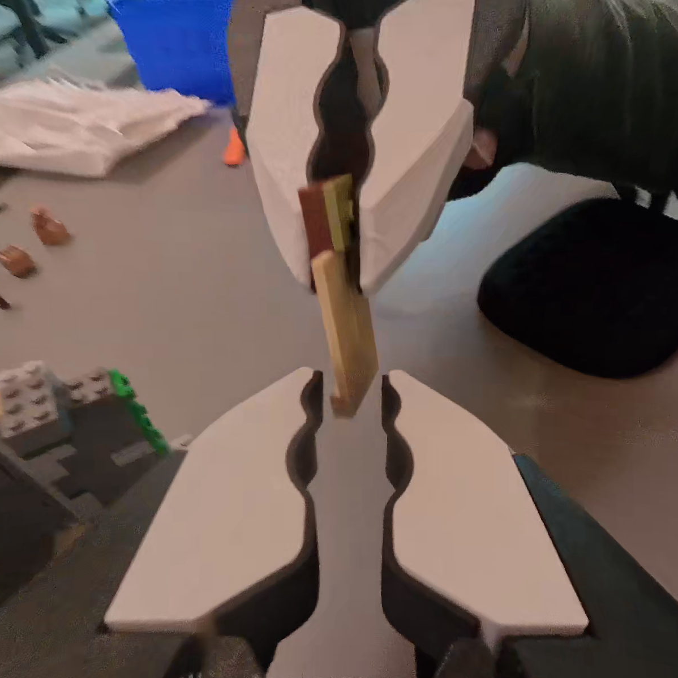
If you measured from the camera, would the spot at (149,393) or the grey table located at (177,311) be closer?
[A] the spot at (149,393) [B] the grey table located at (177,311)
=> [A]
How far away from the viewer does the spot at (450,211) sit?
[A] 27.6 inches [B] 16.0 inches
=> [B]
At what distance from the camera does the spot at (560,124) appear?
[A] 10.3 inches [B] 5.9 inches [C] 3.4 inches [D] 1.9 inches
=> [A]
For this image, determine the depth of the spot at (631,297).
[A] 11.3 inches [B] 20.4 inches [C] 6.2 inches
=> [A]
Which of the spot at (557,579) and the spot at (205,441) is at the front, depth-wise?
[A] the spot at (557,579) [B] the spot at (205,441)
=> [A]
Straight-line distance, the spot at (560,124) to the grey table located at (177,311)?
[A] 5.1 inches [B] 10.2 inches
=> [B]
